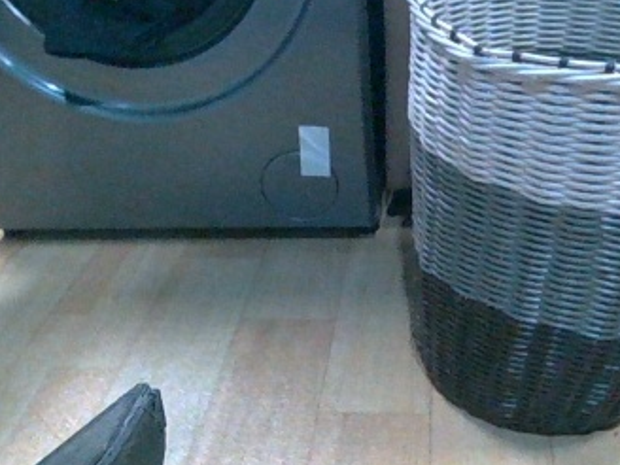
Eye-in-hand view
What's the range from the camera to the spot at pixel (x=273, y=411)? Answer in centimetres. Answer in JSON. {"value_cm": 86}
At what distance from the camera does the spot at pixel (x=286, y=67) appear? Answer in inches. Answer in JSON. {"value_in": 38}
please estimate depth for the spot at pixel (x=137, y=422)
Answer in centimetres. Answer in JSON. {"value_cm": 10}
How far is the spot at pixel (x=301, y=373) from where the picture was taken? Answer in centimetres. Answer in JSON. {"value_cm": 91}
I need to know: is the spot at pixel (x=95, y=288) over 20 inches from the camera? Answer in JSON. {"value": true}
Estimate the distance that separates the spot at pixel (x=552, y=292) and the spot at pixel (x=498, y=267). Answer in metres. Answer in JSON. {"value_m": 0.06}
